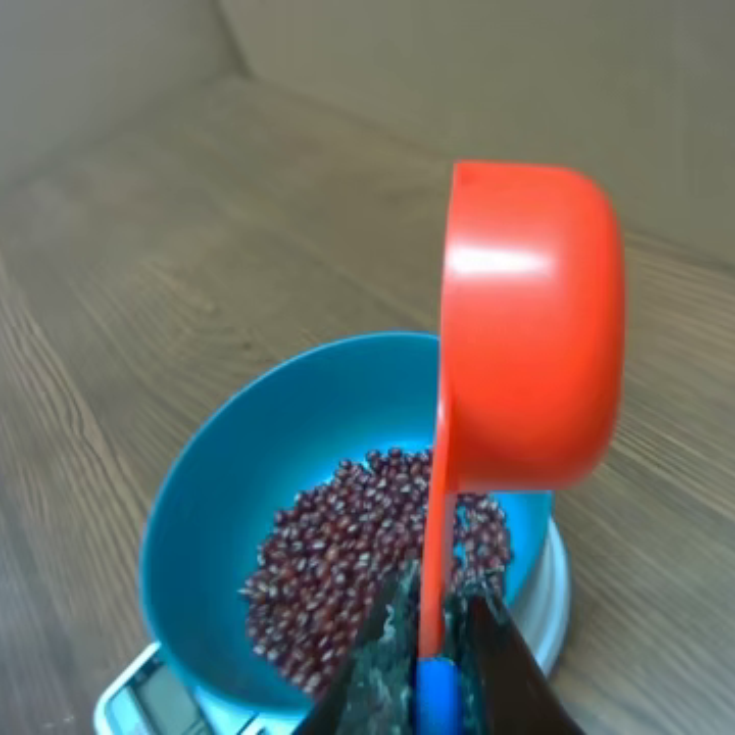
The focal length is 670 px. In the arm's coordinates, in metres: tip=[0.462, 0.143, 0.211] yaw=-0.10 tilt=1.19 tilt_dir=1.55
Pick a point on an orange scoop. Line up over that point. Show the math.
Orange scoop: at (531, 329)
Going straight down, the gripper lands: below the image
Error right in the image ~ 0.015 m
Error up in the image ~ 0.030 m
Image right, in the arm's axes = (cos(yaw), sin(yaw)) = (cos(-0.10), sin(-0.10)) = (0.995, -0.100)
Image up, in the arm's axes = (-sin(yaw), cos(yaw)) = (0.100, 0.995)
Move = error right * image right + error up * image up = 0.015 * (0.995, -0.100) + 0.030 * (0.100, 0.995) = (0.018, 0.028) m
New position = tip + move = (0.462, 0.143) + (0.018, 0.028) = (0.480, 0.171) m
Distance to move = sqrt(0.018**2 + 0.028**2) = 0.033 m
Already lined up (within 0.02 m)? 0.033 >= 0.02, so no
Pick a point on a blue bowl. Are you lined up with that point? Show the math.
Blue bowl: at (341, 405)
Going straight down, the gripper lands: below the image
Error right in the image ~ -0.091 m
Error up in the image ~ 0.173 m
Image right, in the arm's axes = (cos(yaw), sin(yaw)) = (cos(-0.10), sin(-0.10)) = (0.995, -0.100)
Image up, in the arm's axes = (-sin(yaw), cos(yaw)) = (0.100, 0.995)
Move = error right * image right + error up * image up = -0.091 * (0.995, -0.100) + 0.173 * (0.100, 0.995) = (-0.073, 0.181) m
New position = tip + move = (0.462, 0.143) + (-0.073, 0.181) = (0.389, 0.324) m
Distance to move = sqrt((-0.073)**2 + 0.181**2) = 0.195 m
Lined up (within 0.02 m)? 0.195 >= 0.02, so no
